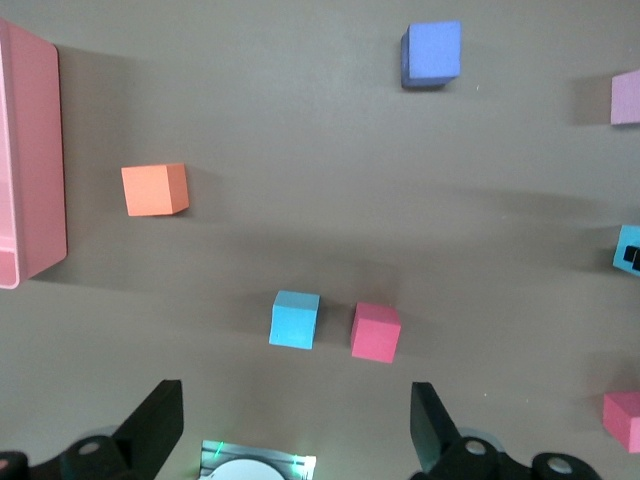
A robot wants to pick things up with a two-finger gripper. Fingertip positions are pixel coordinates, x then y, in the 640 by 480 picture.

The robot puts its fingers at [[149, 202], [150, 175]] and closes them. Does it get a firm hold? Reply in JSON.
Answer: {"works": false, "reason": "too_narrow"}

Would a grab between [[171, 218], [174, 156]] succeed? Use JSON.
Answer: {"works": true}

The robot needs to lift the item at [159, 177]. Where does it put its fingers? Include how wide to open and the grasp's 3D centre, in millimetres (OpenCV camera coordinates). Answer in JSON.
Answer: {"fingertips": [[134, 162], [175, 218]], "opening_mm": 89, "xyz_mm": [-228, -73, 525]}

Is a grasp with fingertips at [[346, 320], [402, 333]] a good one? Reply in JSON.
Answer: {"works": true}

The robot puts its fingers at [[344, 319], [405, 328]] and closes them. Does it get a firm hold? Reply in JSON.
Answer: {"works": true}

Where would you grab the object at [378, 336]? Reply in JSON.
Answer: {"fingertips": [[344, 329], [403, 333]]}

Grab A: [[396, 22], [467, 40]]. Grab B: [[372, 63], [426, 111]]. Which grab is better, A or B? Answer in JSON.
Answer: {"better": "A", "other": "slips"}

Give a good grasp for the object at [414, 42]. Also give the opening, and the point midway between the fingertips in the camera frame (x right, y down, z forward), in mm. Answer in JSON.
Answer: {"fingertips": [[395, 58], [462, 56]], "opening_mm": 81, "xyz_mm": [129, -229, 472]}

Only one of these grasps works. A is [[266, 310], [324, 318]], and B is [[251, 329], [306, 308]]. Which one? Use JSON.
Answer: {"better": "A", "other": "finger_hits_object"}

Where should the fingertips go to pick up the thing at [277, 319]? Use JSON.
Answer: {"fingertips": [[267, 314], [322, 322]]}

